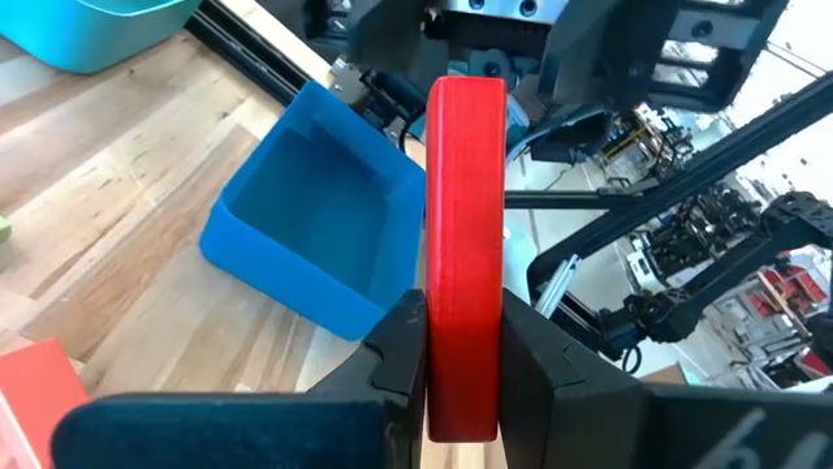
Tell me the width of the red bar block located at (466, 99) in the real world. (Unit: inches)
0.6 inches.
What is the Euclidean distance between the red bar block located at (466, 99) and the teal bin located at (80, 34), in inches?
14.7 inches.
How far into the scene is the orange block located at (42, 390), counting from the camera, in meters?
0.208 meters.
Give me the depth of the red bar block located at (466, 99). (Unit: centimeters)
8.5 centimeters.
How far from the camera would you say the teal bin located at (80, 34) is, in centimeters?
31.6 centimeters.
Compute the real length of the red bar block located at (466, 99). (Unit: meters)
0.075 meters.
